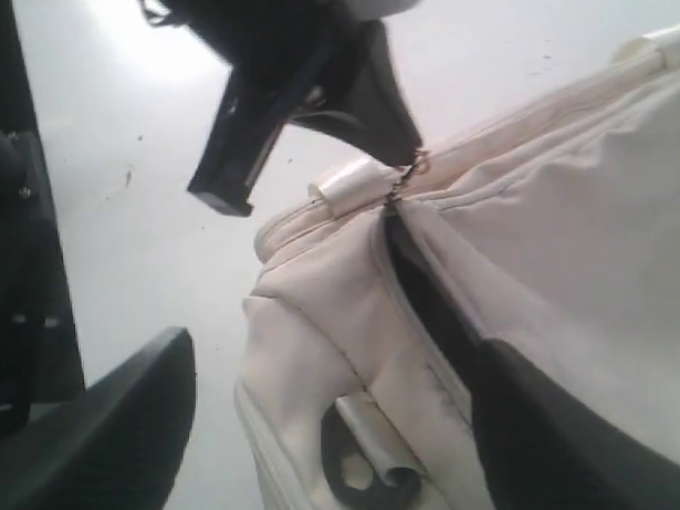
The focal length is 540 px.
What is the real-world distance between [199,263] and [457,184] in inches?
9.51

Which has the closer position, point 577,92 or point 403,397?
point 403,397

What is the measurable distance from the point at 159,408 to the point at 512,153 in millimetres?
276

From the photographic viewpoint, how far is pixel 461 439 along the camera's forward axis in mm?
237

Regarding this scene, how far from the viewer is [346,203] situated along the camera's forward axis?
0.280 meters

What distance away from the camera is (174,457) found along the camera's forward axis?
108 millimetres

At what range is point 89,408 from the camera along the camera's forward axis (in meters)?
0.083

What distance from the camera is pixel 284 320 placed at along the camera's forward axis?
0.882 feet

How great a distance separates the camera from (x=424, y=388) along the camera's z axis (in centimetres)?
25.3

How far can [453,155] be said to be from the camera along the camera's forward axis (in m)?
0.323

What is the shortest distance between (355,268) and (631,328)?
16.5cm

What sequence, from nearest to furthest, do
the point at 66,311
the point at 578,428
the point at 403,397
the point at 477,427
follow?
the point at 578,428 → the point at 477,427 → the point at 403,397 → the point at 66,311

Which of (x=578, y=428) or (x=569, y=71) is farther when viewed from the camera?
(x=569, y=71)

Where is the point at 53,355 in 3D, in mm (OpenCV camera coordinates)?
(-219, 77, 425)

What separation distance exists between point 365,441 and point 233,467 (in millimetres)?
148

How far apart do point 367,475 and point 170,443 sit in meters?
0.158

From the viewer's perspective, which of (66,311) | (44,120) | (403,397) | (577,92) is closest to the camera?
(403,397)

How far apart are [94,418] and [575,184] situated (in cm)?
29.8

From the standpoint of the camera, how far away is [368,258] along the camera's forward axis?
276mm

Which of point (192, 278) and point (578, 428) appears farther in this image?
point (192, 278)

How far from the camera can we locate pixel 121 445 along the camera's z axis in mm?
82

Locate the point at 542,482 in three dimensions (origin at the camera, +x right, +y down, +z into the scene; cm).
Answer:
(3.2, 3.6, 8.8)

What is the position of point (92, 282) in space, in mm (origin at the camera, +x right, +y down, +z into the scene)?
(-205, 23, 454)
